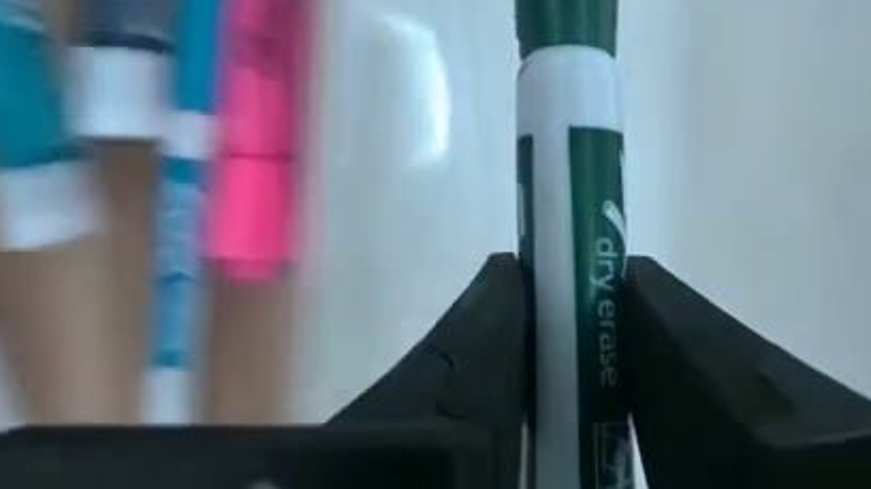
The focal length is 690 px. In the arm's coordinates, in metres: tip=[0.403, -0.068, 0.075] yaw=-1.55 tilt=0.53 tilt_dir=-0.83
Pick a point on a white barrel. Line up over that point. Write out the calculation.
White barrel: pixel (568, 95)
Where the gripper would land: (420, 223)
Error right in the picture ≈ -0.006 m, ignoring height (the point only appears right of the landing spot because of the viewpoint)
Error up in the picture ≈ 0.028 m
Picture right, in the arm's axes = (cos(yaw), sin(yaw)) = (cos(-1.55), sin(-1.55)) = (0.021, -1.000)
Picture up, in the arm's axes = (-sin(yaw), cos(yaw)) = (1.000, 0.021)
Move = error right · picture right + error up · picture up = -0.006 · (0.021, -1.000) + 0.028 · (1.000, 0.021) = (0.028, 0.007) m
Target = tip + move = (0.403, -0.068) + (0.028, 0.007) = (0.431, -0.061) m
Distance to move = √(0.028² + 0.007²) = 0.029 m
Lined up before moving (within 0.02 m)? 0.029 ≥ 0.02, so no
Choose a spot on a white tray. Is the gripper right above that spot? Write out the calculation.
White tray: pixel (801, 95)
Where the gripper would land: (420, 223)
Error right in the picture ≈ 0.139 m
Error up in the picture ≈ 0.039 m
Picture right, in the arm's axes = (cos(yaw), sin(yaw)) = (cos(-1.55), sin(-1.55)) = (0.021, -1.000)
Picture up, in the arm's axes = (-sin(yaw), cos(yaw)) = (1.000, 0.021)
Move = error right · picture right + error up · picture up = 0.139 · (0.021, -1.000) + 0.039 · (1.000, 0.021) = (0.042, -0.138) m
Target = tip + move = (0.403, -0.068) + (0.042, -0.138) = (0.445, -0.206) m
Distance to move = √(0.042² + (-0.138)²) = 0.144 m
Lined up (within 0.02 m)? 0.144 ≥ 0.02, so no
